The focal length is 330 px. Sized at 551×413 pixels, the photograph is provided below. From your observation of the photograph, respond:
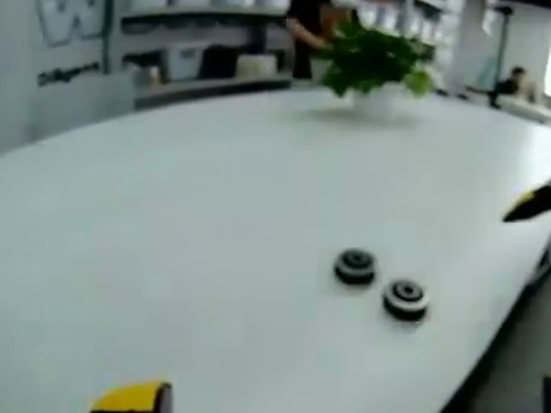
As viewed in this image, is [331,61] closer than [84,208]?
No

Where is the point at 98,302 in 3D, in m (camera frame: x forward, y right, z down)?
(0.286, -0.182, 0.088)

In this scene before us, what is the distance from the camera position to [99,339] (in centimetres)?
24.5

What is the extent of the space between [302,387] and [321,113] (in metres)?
0.899

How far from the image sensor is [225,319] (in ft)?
0.888

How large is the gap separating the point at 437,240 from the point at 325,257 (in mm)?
147

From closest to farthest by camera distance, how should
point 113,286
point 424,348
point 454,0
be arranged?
point 424,348 < point 113,286 < point 454,0

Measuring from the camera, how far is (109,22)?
6.328 ft

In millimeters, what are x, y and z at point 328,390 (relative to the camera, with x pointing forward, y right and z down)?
(205, 33, 130)

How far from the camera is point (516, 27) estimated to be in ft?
11.424

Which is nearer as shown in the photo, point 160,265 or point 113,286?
point 113,286

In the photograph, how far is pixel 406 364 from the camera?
218 mm

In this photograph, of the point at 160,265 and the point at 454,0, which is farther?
the point at 454,0

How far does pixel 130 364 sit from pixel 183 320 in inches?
2.47

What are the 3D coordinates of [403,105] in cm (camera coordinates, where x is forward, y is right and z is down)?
(124.1, 50.7, -42.5)

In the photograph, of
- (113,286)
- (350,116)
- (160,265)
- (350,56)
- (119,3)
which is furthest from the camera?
(119,3)

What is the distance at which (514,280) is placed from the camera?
292 mm

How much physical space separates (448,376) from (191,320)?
217 millimetres

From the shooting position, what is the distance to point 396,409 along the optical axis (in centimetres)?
18.5

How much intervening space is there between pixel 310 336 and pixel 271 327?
3.3cm

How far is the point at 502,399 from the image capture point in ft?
0.593

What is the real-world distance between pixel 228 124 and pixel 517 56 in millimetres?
4995

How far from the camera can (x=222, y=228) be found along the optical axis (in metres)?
0.401
